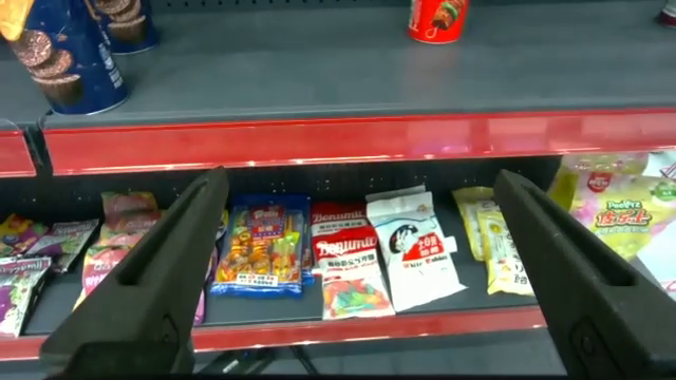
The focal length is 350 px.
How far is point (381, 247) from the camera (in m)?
0.659
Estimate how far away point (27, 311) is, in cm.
60.8
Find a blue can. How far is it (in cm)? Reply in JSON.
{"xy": [59, 48], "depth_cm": 27.2}
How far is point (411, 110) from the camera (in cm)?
30.9
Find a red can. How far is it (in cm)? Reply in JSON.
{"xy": [430, 26], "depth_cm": 40.8}
